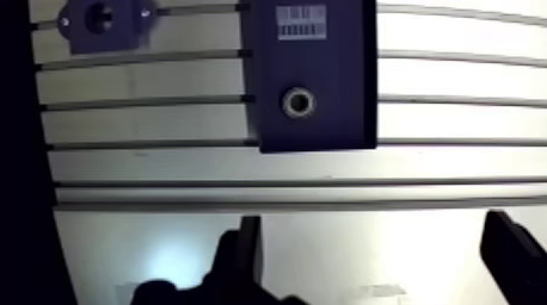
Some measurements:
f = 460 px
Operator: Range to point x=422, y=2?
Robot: 46 centimeters
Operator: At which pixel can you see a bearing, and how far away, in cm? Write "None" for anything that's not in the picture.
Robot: x=299, y=101, 49 centimeters
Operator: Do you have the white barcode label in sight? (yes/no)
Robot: yes
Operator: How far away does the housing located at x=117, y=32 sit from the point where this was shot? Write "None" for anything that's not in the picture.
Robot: 45 centimeters
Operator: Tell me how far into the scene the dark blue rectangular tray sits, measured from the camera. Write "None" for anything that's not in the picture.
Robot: 48 centimeters
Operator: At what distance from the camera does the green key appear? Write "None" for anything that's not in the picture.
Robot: None
